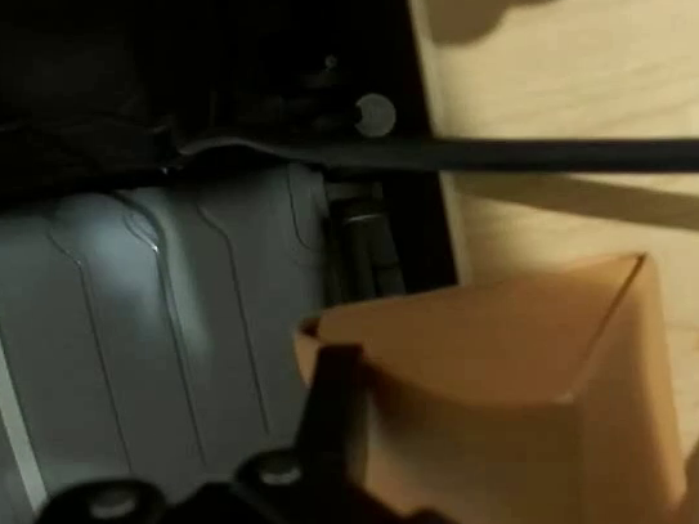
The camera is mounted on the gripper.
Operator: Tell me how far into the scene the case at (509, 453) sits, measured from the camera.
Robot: 14.4 centimetres
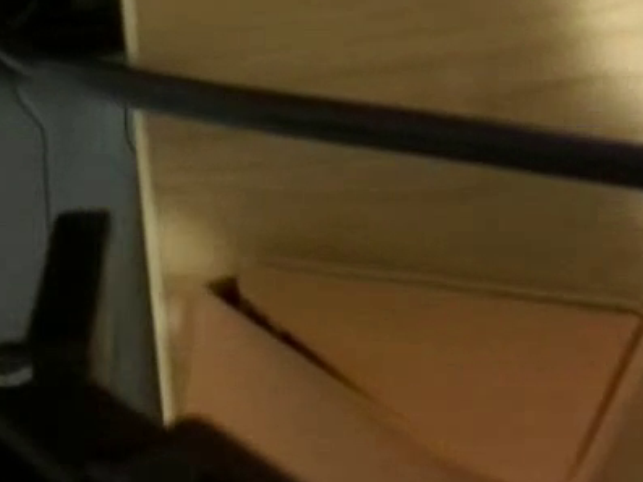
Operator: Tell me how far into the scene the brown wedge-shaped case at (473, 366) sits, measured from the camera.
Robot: 17.2 centimetres
